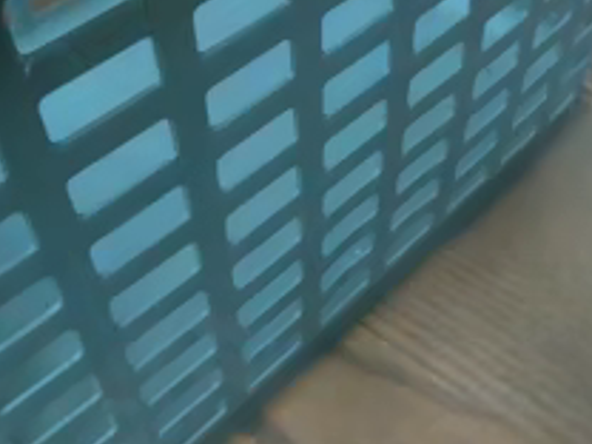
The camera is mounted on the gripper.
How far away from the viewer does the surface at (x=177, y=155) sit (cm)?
21.7 centimeters
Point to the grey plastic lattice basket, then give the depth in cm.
(x=234, y=132), 22.6 centimeters
